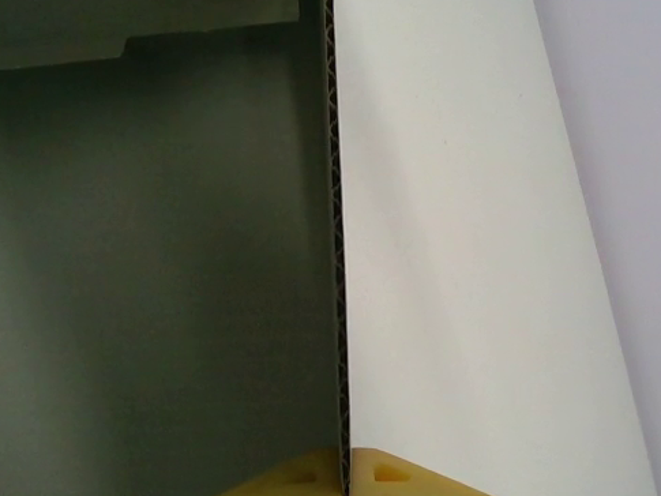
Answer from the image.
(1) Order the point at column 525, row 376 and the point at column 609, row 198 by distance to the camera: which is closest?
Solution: the point at column 525, row 376
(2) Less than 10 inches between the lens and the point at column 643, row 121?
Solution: no
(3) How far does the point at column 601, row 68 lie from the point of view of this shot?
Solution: 17.0 inches
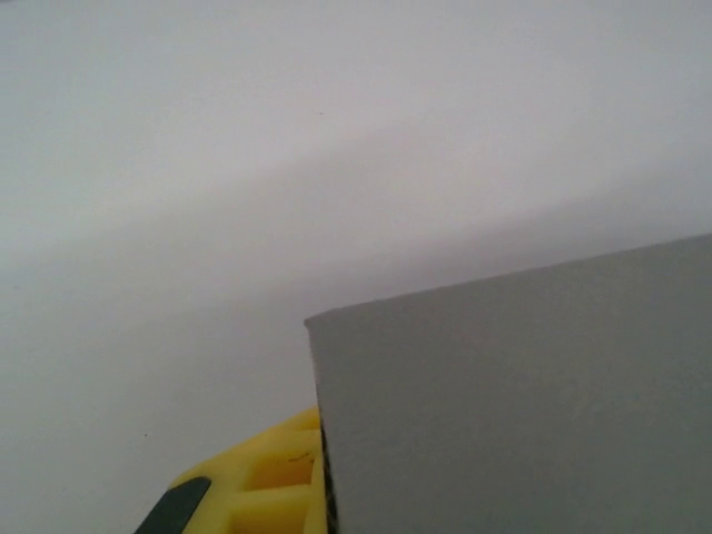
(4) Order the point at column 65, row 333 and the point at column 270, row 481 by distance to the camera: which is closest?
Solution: the point at column 270, row 481
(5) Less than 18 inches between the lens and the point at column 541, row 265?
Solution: yes
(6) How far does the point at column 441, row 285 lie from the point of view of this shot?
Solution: 7.0 inches
